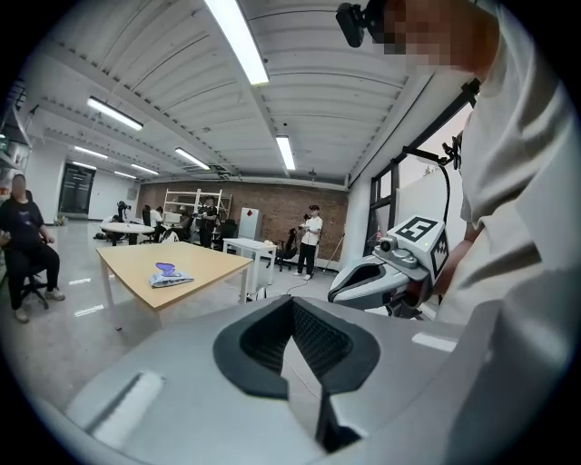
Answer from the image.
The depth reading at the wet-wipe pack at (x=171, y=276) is 0.55 meters.
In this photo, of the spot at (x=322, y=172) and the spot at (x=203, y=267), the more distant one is the spot at (x=322, y=172).
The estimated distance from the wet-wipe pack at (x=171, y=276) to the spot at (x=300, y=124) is 2.71 meters.
